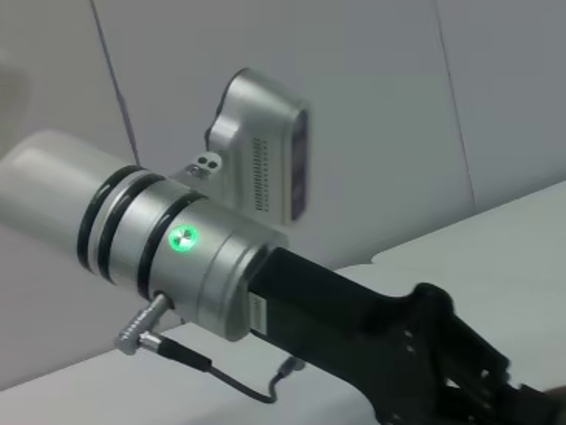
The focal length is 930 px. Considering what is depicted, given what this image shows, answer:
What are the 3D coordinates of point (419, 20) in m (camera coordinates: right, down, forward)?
(0.153, -0.214, 1.047)

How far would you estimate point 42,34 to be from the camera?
2.795 ft

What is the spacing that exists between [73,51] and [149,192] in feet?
1.43

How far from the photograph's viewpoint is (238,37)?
0.94 m

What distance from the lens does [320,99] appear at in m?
0.99

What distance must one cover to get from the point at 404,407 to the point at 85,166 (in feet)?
0.64

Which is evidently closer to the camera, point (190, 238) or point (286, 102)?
point (190, 238)

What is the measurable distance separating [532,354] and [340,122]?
454 mm

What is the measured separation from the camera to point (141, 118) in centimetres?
89.5

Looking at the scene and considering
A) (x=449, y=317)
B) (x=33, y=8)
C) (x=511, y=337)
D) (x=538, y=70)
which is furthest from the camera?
(x=538, y=70)

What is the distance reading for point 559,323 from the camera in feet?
2.13

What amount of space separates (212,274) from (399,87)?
636 millimetres

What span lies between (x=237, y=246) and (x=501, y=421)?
148 millimetres

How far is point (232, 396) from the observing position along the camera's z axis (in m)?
0.67

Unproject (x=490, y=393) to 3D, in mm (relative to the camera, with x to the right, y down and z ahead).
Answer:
(92, 81, 409)

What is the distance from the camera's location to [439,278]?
0.85m

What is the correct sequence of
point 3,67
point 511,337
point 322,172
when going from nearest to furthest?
point 3,67 → point 511,337 → point 322,172

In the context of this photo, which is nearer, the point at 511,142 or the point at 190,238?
the point at 190,238

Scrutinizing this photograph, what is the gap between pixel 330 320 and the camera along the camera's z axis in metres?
0.43

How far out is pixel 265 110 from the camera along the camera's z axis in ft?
1.71

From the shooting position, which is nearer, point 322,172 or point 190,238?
point 190,238

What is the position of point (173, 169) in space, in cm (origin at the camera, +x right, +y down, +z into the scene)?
(-10.4, -4.1, 91.2)

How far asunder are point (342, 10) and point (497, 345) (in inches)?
18.93
